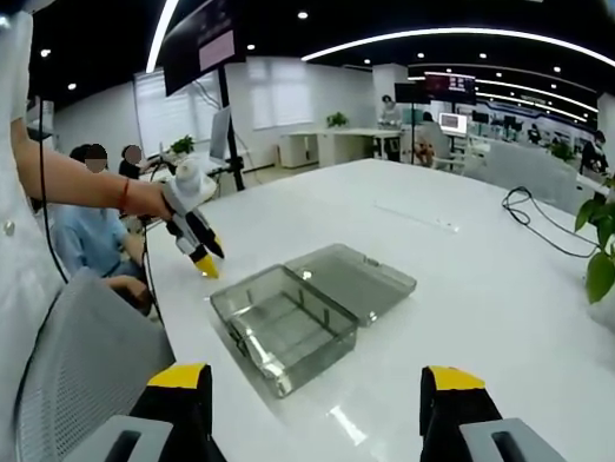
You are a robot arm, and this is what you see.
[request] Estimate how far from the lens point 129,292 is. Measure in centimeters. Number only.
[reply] 77.5
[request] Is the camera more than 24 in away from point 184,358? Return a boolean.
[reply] false
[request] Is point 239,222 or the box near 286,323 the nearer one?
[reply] box near 286,323
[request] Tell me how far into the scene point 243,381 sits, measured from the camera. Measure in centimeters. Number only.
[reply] 23.3
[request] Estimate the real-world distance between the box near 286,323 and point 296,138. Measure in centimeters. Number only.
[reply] 493.4
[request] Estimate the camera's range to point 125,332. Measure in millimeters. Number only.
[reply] 229
